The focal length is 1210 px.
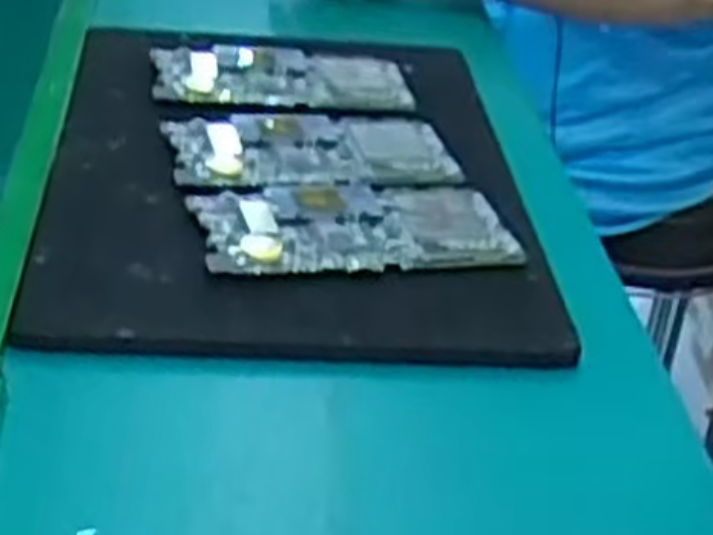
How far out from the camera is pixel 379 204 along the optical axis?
0.614m

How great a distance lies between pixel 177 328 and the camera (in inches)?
20.60

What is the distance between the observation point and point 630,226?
111.4 centimetres

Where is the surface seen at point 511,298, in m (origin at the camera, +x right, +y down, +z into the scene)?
(0.072, 0.014, 0.570)

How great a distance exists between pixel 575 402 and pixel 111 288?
213mm

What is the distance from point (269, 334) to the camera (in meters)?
0.531

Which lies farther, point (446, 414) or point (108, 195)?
point (108, 195)

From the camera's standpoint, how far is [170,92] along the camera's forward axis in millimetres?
712

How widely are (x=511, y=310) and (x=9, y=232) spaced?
0.233 metres

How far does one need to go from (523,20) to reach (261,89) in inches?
10.82

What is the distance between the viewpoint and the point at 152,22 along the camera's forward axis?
829 millimetres

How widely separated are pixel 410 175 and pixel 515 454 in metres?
0.177

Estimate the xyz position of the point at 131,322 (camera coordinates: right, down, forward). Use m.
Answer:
(-0.097, 0.024, 0.521)

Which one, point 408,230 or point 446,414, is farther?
point 408,230

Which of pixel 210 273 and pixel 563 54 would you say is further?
pixel 563 54

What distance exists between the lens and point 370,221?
1.964ft

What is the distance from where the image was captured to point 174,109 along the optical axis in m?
0.690

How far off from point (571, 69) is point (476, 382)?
50.4cm

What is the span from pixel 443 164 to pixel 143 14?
0.284 meters

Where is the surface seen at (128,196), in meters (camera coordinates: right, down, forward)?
(-0.113, -0.035, 0.596)

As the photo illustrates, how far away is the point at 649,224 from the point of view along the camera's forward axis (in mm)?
1123

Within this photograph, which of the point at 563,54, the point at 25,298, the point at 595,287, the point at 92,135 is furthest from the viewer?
the point at 563,54

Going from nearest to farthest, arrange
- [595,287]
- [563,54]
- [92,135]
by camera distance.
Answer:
[595,287], [92,135], [563,54]
